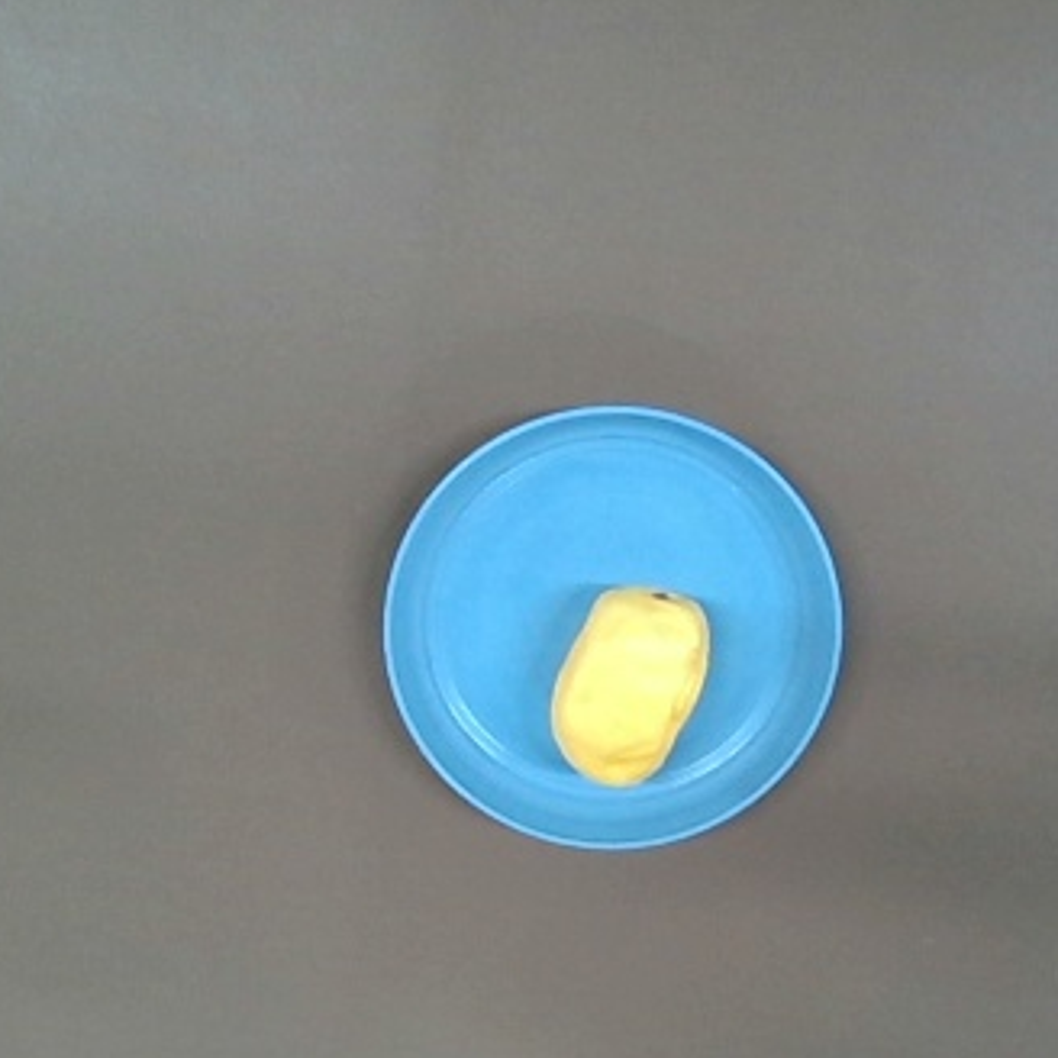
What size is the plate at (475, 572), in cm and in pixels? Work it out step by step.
Real size ≈ 20.1 cm
Edge pixels: (382, 628), (843, 628)
Apparent size = 843 − 382 = 461 px
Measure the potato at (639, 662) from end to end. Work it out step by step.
Real size ≈ 8.8 cm
Edge pixels: (583, 776), (674, 594)
Apparent size = √((674 − 583)² + (776 − 594)²) = 203 px
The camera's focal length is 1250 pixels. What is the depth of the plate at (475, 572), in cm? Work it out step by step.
Distance from the camera = focal length × real size ÷ apparent size = 1250 × 20.1 ÷ 461 = 54.5 cm
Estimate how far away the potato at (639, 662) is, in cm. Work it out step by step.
Distance from the camera = focal length × real size ÷ apparent size = 1250 × 8.8 ÷ 203 = 54.2 cm
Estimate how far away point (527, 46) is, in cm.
49.7
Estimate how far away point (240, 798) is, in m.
0.586
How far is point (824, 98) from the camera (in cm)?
50.1
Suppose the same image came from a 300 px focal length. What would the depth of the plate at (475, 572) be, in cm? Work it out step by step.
Distance from the camera = focal length × real size ÷ apparent size = 300 × 20.1 ÷ 461 = 13.1 cm
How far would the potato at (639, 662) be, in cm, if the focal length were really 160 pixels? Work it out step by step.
Distance from the camera = focal length × real size ÷ apparent size = 160 × 8.8 ÷ 203 = 6.9 cm
